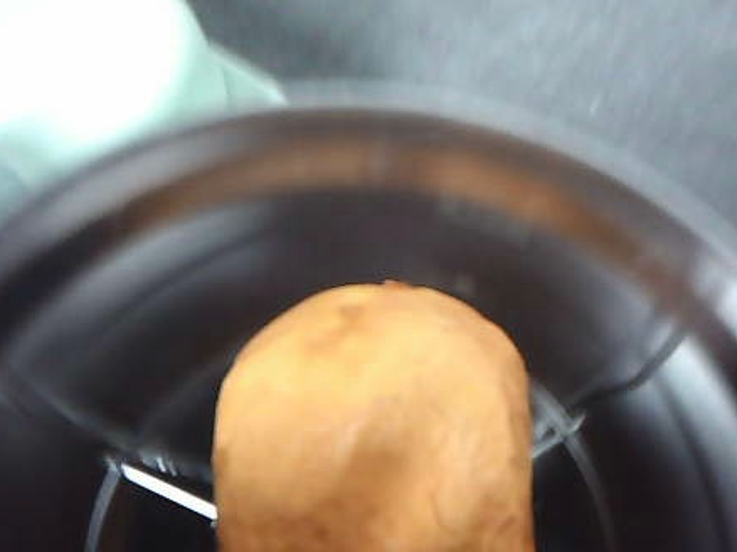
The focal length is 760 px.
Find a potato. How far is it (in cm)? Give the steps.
Location: (376, 498)
Endpoints: (217, 524), (532, 524)
Span in the image = 532 - 217 = 315 px
Actual span ~ 3.8 cm
Distance from the camera = focal length * actual span / span in the image = 760 * 3.8 / 315 = 9.2 cm
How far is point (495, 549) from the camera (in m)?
0.088
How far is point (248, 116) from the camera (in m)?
0.118
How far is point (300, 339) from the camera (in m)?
0.097
